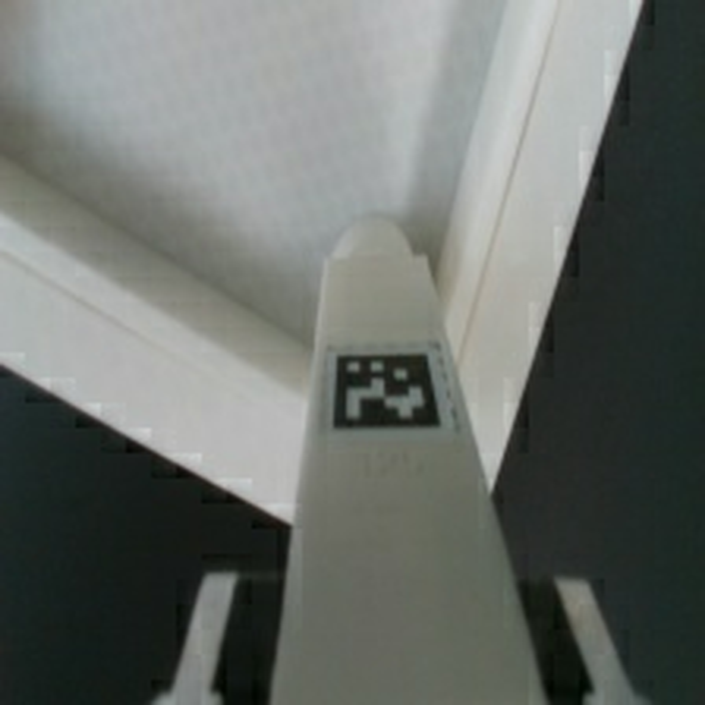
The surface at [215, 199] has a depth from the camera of 170 millimetres.
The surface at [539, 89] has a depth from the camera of 140 millimetres.
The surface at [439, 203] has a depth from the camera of 171 millimetres.
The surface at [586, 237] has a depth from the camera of 177 millimetres.
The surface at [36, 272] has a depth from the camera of 148 millimetres.
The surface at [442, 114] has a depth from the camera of 166 millimetres.
